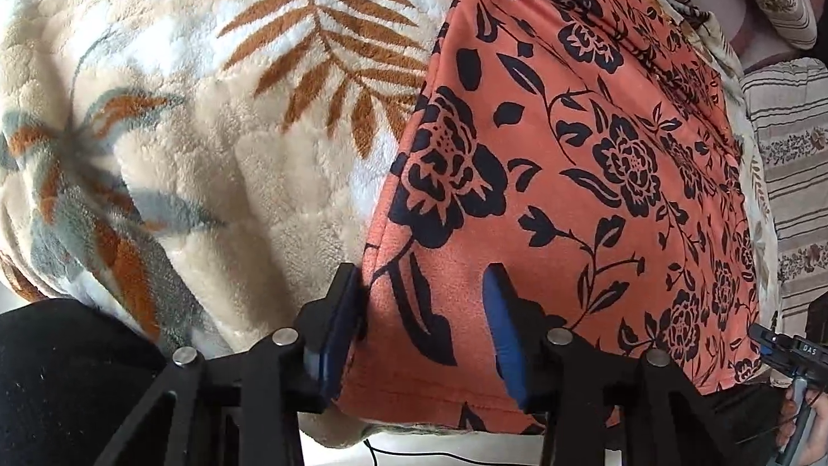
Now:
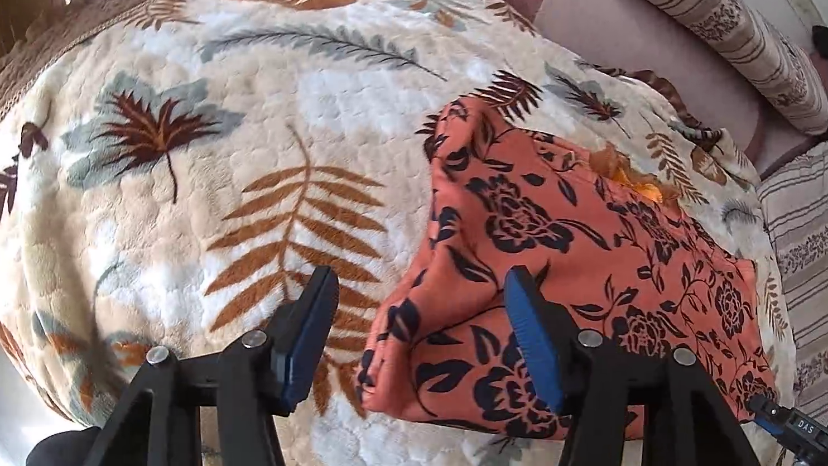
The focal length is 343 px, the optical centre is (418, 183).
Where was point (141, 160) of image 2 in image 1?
out of view
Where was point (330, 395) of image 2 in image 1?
[374, 133]
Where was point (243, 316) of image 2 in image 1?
[267, 46]
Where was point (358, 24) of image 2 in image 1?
out of view
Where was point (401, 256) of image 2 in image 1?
[434, 11]
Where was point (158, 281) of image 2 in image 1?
[160, 36]
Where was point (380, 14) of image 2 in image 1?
out of view
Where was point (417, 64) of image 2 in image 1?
out of view
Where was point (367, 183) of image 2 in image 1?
out of view
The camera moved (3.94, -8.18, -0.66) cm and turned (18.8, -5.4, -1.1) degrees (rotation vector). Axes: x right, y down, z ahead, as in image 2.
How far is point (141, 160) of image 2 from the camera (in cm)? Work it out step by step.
Same point in image 1: out of view, so can't triangulate
Estimated depth ≈ 17.9 cm
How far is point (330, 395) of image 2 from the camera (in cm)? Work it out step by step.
Same point in image 1: (374, 133)
Lens distortion: too large to triangulate
Estimated depth ≈ 14.5 cm
